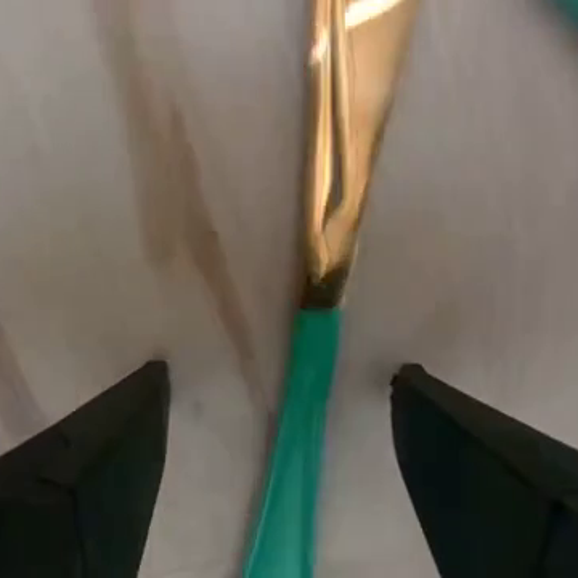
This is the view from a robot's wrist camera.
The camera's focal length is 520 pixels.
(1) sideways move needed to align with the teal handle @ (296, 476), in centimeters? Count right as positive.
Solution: 0.4
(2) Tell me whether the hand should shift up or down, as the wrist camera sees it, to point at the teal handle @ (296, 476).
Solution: down
